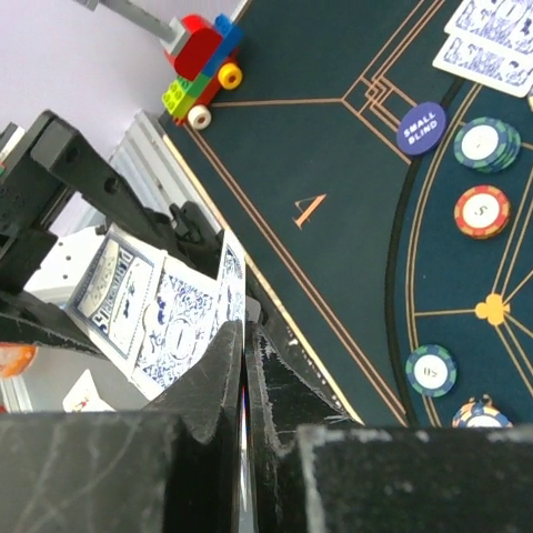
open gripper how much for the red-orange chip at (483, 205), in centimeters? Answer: 4.0
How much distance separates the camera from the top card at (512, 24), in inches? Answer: 15.2
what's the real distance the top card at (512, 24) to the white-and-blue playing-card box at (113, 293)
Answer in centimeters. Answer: 37.8
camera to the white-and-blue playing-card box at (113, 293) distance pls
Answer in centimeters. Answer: 26.7
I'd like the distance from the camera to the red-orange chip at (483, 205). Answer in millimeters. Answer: 375
